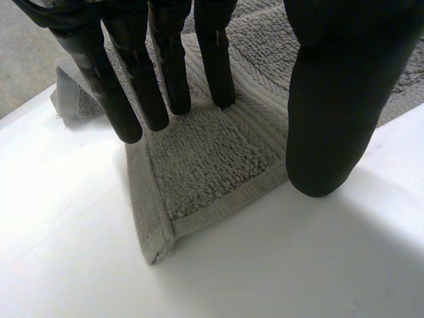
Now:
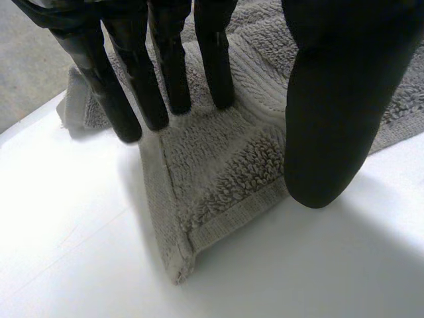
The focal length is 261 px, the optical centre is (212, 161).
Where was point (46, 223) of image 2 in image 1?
[42, 205]
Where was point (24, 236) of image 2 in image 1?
[21, 216]
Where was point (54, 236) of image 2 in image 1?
[49, 215]
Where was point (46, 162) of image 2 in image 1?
[40, 150]
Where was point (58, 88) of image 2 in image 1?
[52, 78]
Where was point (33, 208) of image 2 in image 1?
[29, 192]
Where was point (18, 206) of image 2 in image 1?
[15, 190]
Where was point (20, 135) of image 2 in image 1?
[15, 124]
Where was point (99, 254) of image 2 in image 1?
[90, 230]
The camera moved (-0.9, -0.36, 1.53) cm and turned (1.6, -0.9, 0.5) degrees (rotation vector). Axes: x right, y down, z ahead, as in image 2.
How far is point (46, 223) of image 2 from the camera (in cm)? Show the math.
In image 1: (42, 205)
Lens distortion: small
Corrected for the turn = (42, 205) rotated by (-1.6, 0.9, -0.5) degrees = (47, 214)
Parallax in y = 214 - 223 = -9 px, too small to triangulate
Depth: about 17.9 cm
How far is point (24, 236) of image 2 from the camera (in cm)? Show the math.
In image 1: (21, 216)
Lens distortion: small
Corrected for the turn = (21, 216) rotated by (-1.6, 0.9, -0.5) degrees = (27, 225)
Parallax in y = 225 - 236 = -11 px
Pixels from centre = 225 - 161 = 64 px
Depth = (focal length * move down - pixels from centre * move ahead) / parallax = (261 * (-0.36) - 64 * 1.53) / (-11) = (-93.96 - 97.92) / (-11) = -191.88 / (-11) = 17.4 cm
